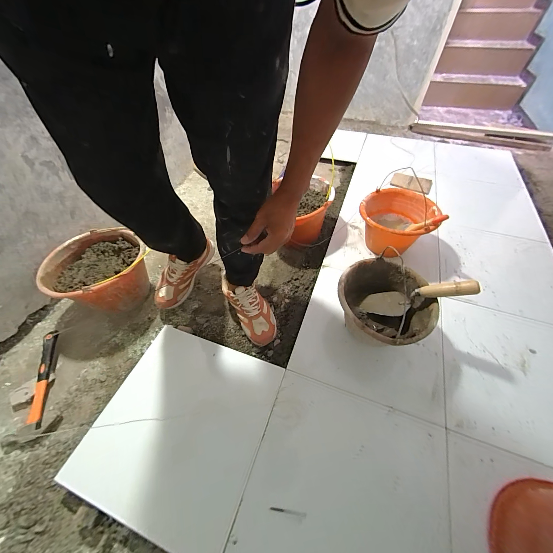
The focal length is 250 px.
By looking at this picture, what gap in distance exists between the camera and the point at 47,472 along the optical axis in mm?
594

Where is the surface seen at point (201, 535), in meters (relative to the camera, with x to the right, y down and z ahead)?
(-0.147, 0.511, 0.483)

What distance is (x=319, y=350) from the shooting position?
78.5 centimetres

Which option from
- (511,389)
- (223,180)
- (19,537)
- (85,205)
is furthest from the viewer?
(85,205)

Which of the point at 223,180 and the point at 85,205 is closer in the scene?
the point at 223,180

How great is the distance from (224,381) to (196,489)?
0.749 feet

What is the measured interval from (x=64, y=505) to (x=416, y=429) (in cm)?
83.3

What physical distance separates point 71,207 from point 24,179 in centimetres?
14.1

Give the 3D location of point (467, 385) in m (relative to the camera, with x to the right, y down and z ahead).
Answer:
(0.509, 0.290, 0.652)

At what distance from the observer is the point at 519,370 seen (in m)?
0.683

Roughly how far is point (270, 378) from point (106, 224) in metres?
0.879

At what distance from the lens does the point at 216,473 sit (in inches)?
21.77

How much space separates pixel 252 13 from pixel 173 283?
68.2cm

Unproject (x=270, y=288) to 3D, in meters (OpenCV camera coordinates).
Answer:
(-0.021, 0.046, 0.894)

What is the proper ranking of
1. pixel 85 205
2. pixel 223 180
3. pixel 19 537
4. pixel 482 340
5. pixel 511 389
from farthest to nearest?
pixel 85 205 > pixel 482 340 > pixel 511 389 > pixel 19 537 > pixel 223 180

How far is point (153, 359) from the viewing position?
713mm

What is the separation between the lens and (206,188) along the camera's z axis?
129.0 centimetres

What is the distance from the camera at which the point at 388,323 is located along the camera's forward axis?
26.78 inches

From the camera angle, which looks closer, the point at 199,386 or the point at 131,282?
the point at 199,386

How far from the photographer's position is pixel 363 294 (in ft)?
2.487

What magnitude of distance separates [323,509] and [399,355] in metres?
0.402

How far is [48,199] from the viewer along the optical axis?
772 mm

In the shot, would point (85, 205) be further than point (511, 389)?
Yes
